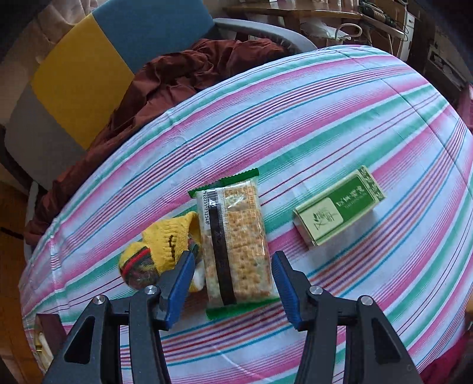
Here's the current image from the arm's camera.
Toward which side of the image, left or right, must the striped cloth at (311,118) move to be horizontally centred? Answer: left
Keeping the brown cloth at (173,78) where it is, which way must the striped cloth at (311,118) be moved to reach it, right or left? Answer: left
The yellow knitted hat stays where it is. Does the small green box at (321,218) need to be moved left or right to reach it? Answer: left
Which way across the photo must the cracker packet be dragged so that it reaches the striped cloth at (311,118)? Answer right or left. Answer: right
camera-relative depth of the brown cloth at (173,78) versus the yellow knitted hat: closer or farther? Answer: farther
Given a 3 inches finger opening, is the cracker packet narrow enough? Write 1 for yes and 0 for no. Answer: 1
